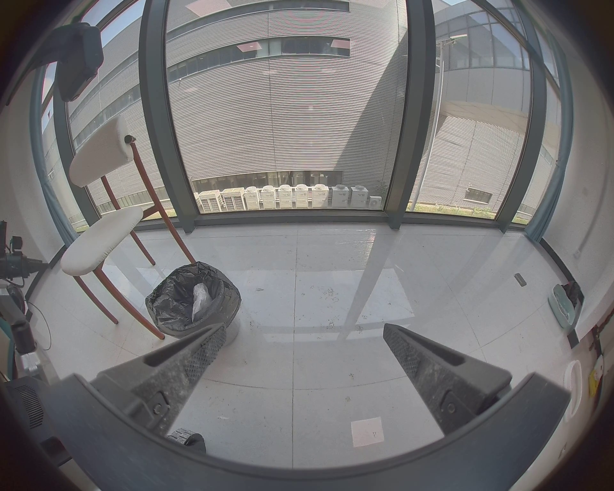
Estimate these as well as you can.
Euclidean pixel (310, 207)–pixel (247, 311) (centimeters): 79.2
estimated depth of pixel (310, 207) (centimeters): 114.8
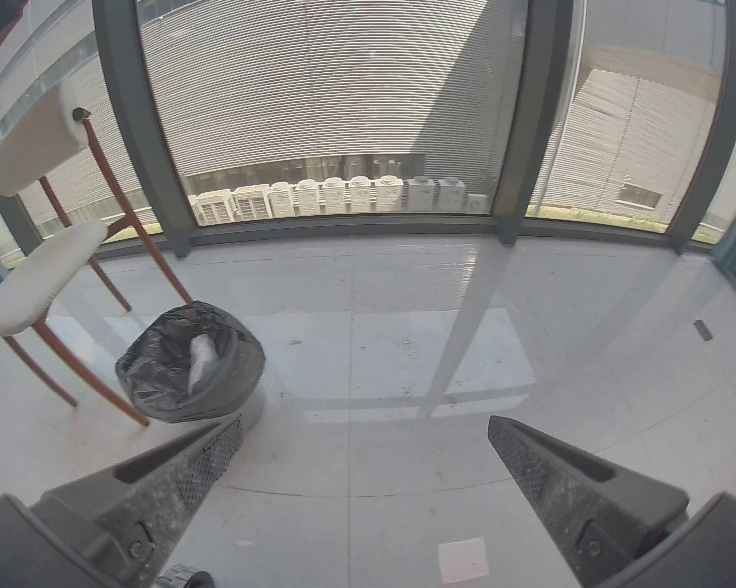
Euclidean pixel (361, 88)–pixel (401, 313) (centimeters): 80.6
estimated depth of pixel (350, 121) (centimeters): 86.0
